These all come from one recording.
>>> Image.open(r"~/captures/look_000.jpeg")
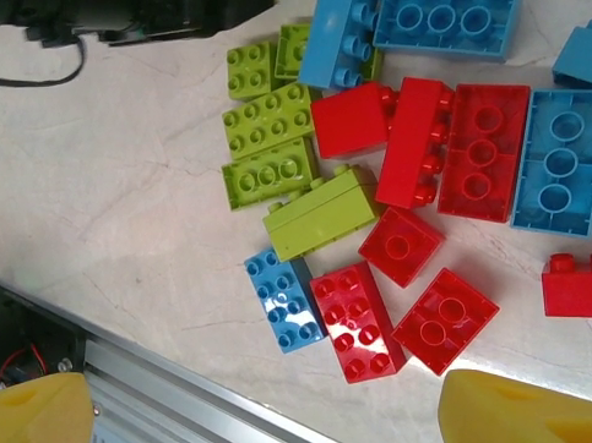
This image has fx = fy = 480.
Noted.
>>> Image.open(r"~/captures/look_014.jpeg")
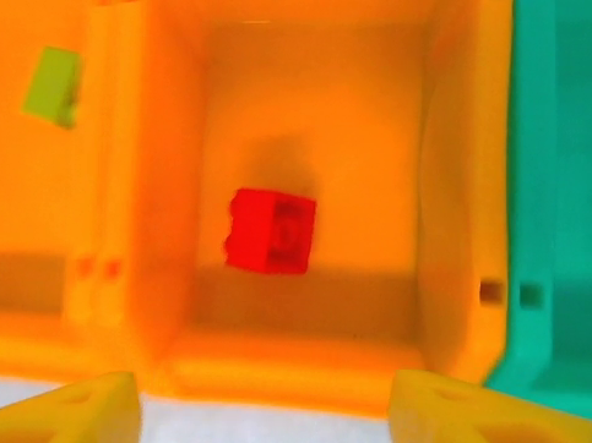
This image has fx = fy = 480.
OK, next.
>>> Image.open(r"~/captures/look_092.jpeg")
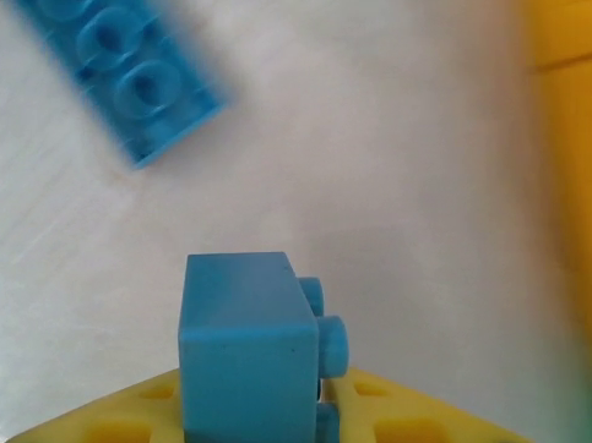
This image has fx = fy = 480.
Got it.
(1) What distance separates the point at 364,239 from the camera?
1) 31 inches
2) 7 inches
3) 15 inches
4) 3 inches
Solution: 2
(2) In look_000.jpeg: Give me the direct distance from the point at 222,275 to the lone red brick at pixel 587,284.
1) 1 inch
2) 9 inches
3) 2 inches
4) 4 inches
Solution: 2
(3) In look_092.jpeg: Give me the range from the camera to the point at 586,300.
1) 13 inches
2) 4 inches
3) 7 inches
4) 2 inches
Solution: 3
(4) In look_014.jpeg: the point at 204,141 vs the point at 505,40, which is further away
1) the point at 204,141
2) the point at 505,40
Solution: 1
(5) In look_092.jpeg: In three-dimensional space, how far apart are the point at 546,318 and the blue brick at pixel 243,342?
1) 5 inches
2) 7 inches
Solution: 2
